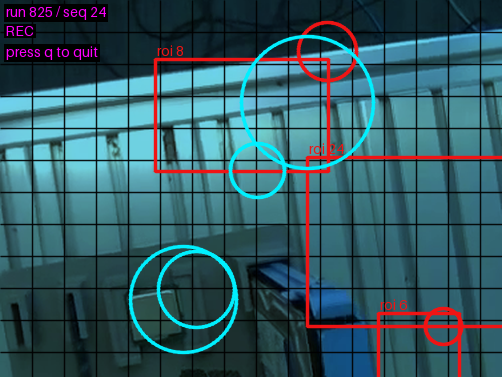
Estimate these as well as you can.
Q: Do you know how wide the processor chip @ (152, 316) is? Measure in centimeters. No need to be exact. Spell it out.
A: three centimetres
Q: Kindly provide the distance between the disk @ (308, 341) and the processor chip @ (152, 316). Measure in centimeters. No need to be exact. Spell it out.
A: fifteen centimetres
